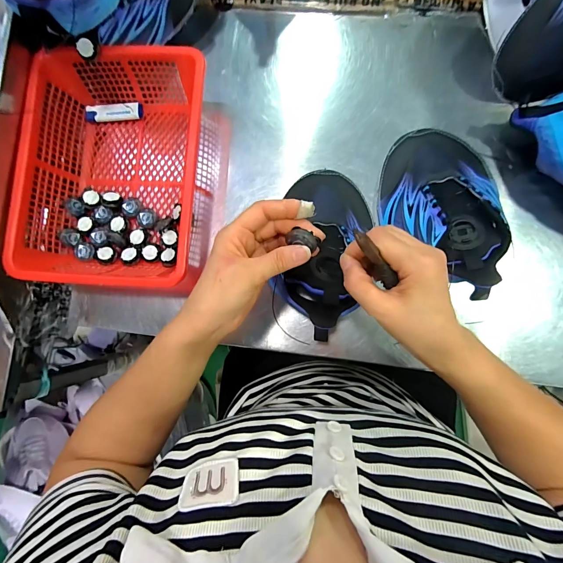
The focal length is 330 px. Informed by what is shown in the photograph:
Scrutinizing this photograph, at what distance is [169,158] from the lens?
47.5 cm

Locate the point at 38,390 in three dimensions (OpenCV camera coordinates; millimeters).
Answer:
(-374, 168, 506)

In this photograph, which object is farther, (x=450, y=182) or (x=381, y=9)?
(x=381, y=9)

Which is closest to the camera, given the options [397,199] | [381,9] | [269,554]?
[269,554]

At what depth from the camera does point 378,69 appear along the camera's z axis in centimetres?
46.0

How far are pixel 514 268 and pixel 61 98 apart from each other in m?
0.66

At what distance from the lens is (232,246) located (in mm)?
283

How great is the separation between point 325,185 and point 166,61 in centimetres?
26.3

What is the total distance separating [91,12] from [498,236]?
1.746 ft

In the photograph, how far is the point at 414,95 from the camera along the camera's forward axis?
0.45m

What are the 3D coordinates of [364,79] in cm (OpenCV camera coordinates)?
(11.7, -28.5, 46.2)

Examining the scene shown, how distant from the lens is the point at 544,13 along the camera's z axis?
0.36m

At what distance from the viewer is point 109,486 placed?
0.27m

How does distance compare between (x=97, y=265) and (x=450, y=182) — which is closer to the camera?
(x=450, y=182)

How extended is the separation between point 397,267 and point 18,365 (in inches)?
20.44

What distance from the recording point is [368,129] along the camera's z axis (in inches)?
17.90

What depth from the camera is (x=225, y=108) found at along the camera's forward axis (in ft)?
1.57

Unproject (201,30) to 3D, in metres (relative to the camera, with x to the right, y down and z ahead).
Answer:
(-0.123, -0.386, 0.500)

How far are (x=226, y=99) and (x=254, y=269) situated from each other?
33.4 cm

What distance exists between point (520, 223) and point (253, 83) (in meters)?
0.42

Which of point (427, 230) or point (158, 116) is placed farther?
point (158, 116)

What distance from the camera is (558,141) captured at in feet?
1.22

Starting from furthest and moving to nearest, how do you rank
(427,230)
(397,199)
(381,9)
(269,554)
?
(381,9), (397,199), (427,230), (269,554)
